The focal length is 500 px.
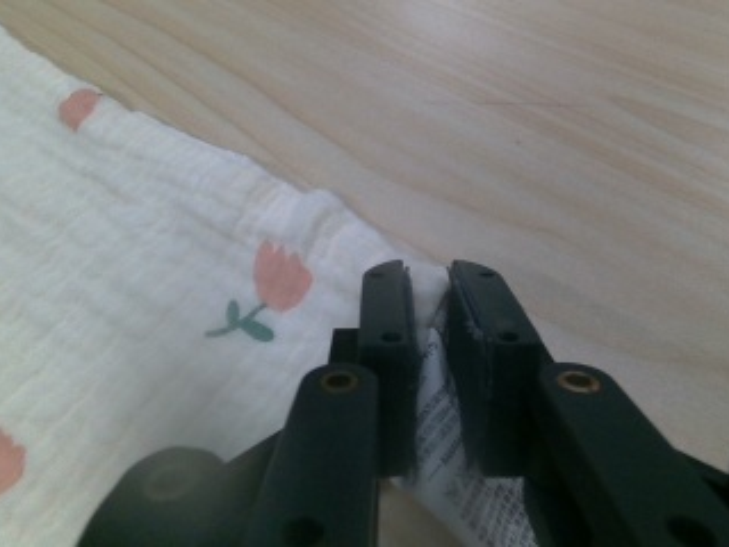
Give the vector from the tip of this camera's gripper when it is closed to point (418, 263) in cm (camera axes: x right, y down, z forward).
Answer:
(-0.1, -0.9, 0.6)

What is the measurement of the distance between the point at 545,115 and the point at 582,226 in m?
0.037

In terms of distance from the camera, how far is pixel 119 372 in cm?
12.2

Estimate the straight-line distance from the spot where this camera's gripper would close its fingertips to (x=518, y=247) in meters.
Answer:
0.028

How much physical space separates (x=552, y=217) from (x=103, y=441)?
118 mm

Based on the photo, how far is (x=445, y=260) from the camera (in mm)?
121

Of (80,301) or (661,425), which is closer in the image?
(661,425)

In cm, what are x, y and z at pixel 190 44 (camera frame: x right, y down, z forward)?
(-6.0, -7.9, 17.2)

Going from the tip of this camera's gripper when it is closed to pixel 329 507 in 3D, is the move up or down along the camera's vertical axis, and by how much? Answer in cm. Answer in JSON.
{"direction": "down", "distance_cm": 1.6}

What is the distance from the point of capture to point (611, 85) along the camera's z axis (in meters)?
0.136

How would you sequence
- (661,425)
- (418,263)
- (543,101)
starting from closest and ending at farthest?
1. (661,425)
2. (418,263)
3. (543,101)

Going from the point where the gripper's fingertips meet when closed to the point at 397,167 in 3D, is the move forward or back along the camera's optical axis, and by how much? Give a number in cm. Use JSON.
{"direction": "forward", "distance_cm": 2.3}

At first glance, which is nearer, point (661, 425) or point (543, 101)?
point (661, 425)

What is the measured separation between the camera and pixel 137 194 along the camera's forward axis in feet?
0.478

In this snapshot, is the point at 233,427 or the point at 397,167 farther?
the point at 397,167

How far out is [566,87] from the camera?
0.139m

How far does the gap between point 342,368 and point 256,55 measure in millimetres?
130

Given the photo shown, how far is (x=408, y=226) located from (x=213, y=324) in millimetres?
54

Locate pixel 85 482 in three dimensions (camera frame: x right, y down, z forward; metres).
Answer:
(-0.061, 0.046, 0.111)

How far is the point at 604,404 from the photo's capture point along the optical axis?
62 mm

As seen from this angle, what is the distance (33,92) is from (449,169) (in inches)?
5.79

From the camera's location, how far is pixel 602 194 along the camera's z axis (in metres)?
0.122

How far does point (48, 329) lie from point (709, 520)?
0.142 metres

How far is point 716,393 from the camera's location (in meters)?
0.098

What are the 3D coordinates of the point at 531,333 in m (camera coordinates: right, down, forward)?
(0.025, 0.009, 0.072)

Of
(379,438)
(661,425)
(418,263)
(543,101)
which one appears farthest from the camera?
(543,101)

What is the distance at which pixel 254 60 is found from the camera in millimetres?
164
